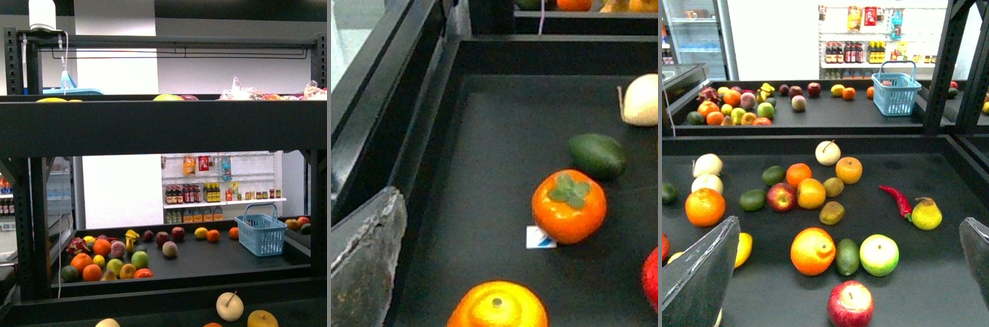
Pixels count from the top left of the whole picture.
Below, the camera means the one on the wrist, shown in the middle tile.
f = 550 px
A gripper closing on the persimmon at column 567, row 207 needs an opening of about 8.8 cm.
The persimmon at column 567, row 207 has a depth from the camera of 63.2 cm.
